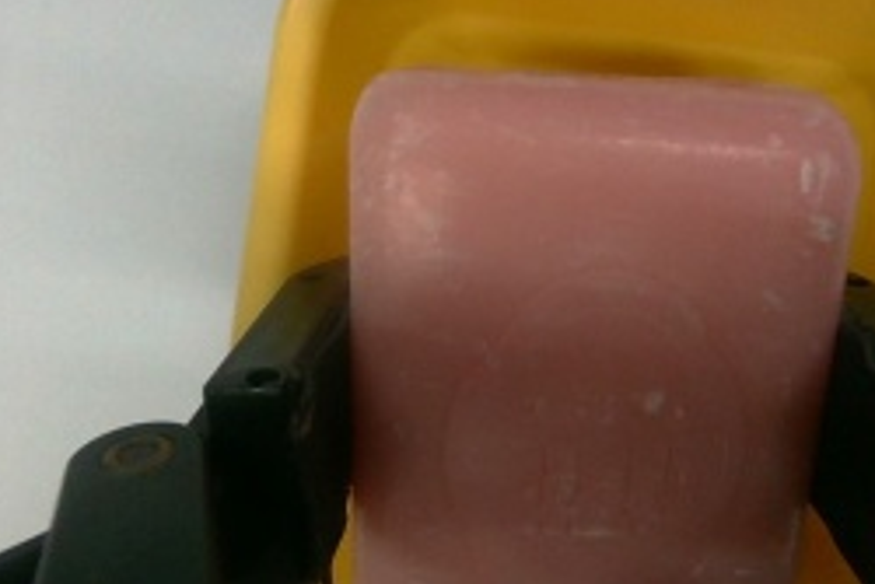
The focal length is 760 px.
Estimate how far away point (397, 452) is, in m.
0.07
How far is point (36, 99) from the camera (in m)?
0.14
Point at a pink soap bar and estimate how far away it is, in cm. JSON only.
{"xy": [603, 218], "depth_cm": 6.5}
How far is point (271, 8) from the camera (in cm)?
13.2
